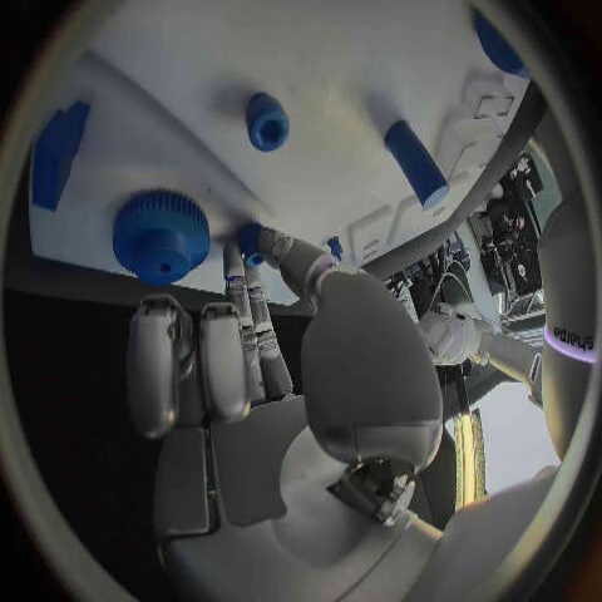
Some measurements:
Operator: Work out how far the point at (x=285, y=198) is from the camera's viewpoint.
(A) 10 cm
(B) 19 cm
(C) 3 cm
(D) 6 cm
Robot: A
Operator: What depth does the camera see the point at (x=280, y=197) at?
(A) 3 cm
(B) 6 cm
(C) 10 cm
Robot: C
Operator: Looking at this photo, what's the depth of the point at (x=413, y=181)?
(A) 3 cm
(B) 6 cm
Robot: B
